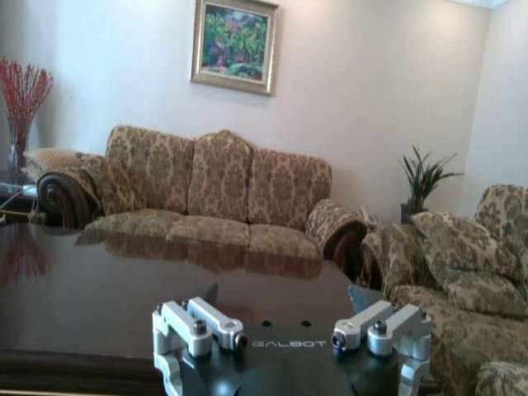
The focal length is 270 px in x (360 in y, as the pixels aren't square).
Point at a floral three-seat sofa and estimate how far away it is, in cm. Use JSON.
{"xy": [214, 189], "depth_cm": 244.9}
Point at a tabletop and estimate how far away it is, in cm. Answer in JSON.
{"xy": [123, 281], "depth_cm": 101.5}
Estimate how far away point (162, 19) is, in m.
2.602
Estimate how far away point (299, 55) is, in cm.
271.6
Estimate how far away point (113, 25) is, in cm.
257.6
